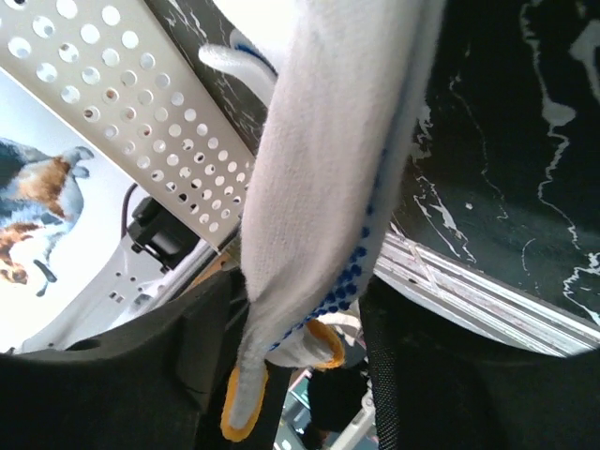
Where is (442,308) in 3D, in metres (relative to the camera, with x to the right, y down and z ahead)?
(0.103, 0.058, 0.268)

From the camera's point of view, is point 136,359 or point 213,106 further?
point 213,106

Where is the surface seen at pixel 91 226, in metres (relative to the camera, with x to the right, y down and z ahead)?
(-0.430, -0.005, 0.750)

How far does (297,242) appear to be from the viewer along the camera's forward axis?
3.43 inches

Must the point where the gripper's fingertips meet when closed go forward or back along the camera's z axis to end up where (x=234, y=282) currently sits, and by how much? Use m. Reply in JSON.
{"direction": "forward", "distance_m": 0.030}

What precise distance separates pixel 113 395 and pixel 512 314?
19.7cm

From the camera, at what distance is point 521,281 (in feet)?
0.514

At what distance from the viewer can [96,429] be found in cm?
5.6

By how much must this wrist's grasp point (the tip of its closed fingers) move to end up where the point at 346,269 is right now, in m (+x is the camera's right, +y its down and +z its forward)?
(0.014, -0.010, -0.059)

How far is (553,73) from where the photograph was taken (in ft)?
0.252

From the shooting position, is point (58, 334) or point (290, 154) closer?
point (290, 154)

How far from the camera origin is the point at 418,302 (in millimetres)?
298

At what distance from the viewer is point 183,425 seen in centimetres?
8.8

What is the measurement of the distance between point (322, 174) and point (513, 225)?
8.8cm

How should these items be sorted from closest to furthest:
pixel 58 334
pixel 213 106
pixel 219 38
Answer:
pixel 219 38 < pixel 213 106 < pixel 58 334

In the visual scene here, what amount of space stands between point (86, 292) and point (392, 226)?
1.320 feet

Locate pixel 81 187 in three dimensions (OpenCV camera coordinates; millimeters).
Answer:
(-432, -83, 717)

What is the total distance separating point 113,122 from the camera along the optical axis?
226mm

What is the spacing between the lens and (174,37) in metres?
0.229

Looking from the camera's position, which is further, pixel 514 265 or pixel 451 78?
pixel 514 265

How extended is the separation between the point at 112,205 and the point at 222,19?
0.697 metres

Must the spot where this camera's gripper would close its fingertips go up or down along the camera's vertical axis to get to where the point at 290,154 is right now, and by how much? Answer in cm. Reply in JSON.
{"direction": "up", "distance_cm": 3.6}

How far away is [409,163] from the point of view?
0.485 feet

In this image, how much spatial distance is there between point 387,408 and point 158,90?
22.9 centimetres

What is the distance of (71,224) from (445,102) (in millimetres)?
799

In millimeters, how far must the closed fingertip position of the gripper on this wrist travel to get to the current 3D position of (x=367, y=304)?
34

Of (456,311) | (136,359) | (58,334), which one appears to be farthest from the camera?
(58,334)
